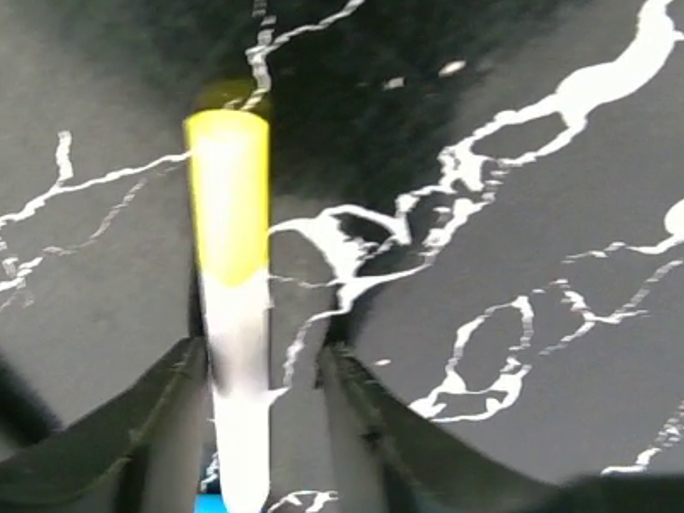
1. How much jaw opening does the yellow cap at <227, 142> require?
14 millimetres
